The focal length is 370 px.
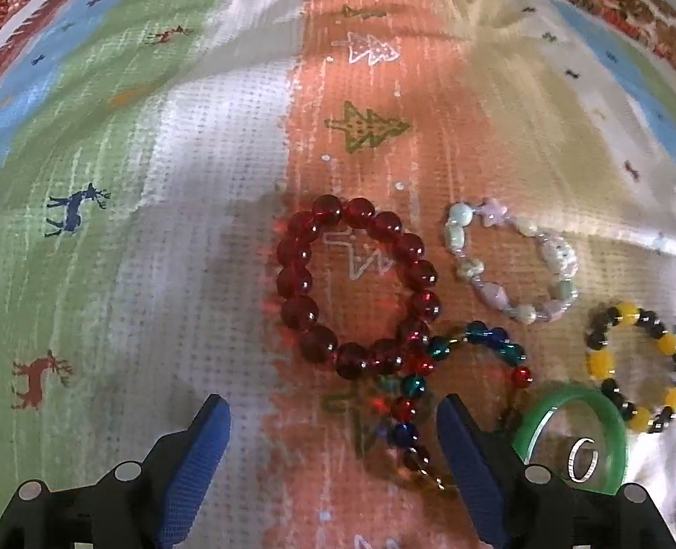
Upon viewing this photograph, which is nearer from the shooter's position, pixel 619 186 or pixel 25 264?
pixel 25 264

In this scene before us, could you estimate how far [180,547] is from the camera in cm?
9.3

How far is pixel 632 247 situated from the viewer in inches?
6.60

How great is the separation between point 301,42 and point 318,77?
0.142 ft

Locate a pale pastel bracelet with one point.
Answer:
(511, 259)

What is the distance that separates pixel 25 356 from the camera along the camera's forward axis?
0.369ft

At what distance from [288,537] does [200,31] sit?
29.9 cm

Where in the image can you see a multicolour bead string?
(421, 399)

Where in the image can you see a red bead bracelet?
[356,286]

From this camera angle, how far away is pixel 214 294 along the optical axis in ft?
0.443

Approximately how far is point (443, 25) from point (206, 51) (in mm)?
183

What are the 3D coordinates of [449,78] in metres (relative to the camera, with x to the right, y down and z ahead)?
(0.072, -0.129, 0.207)

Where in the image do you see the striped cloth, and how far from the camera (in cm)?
(87, 274), 13.1 cm

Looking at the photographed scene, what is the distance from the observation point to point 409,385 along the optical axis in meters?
0.129

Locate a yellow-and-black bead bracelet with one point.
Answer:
[636, 363]

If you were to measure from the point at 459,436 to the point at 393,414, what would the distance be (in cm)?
3.7

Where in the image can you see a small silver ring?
(583, 458)

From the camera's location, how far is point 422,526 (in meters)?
0.108

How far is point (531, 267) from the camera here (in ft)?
0.508

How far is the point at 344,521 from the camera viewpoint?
106 millimetres

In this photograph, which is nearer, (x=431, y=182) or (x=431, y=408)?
(x=431, y=408)

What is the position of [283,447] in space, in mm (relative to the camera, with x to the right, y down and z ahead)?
(-19, 59, 115)

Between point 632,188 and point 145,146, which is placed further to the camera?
point 632,188
